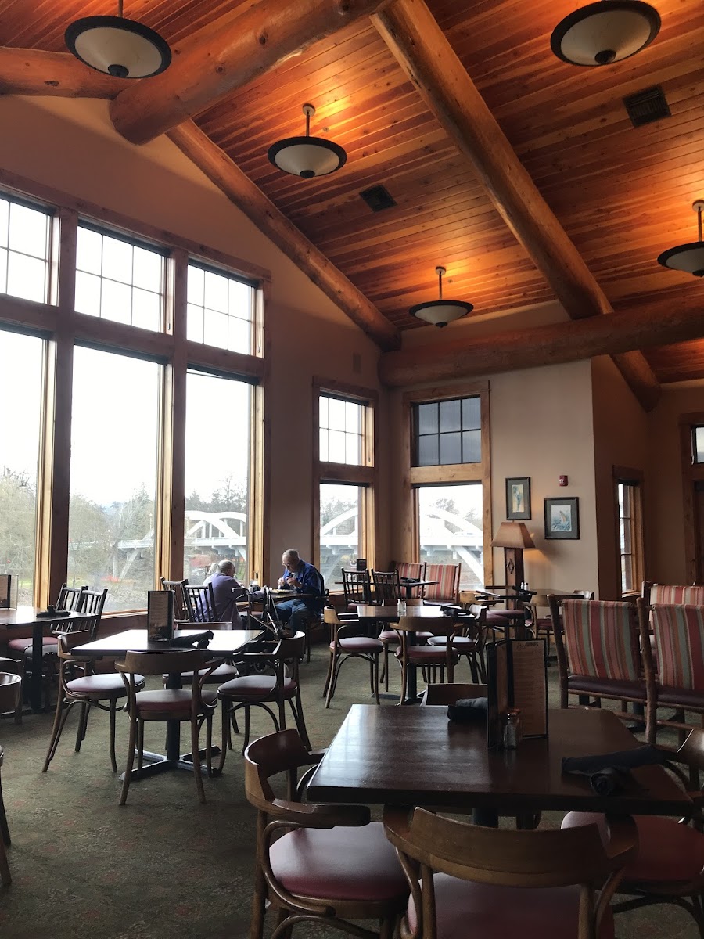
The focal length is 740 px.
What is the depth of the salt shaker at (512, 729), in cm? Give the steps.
Edge pixels: (512, 709), (512, 749)
Actual size ≈ 11.2 cm
Size in pixels = 749 - 709 = 40 px
Depth = focal length · actual size / size in pixels = 740 · 11.2 / 40 = 207.2 cm
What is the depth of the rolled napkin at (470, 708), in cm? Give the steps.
Edge pixels: (447, 712), (487, 709)
Actual size ≈ 12.9 cm
Size in pixels = √((487 - 447)² + (712 - 709)²) = 40 px
Depth = focal length · actual size / size in pixels = 740 · 12.9 / 40 = 238.7 cm
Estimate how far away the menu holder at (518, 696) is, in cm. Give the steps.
Edge pixels: (501, 640), (501, 746)
Actual size ≈ 30.0 cm
Size in pixels = 746 - 640 = 106 px
Depth = focal length · actual size / size in pixels = 740 · 30.0 / 106 = 209.4 cm
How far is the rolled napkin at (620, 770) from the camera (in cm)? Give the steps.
Edge pixels: (562, 772), (666, 754)
Actual size ≈ 26.5 cm
Size in pixels = √((666 - 562)² + (772 - 754)²) = 106 px
Depth = focal length · actual size / size in pixels = 740 · 26.5 / 106 = 185.0 cm
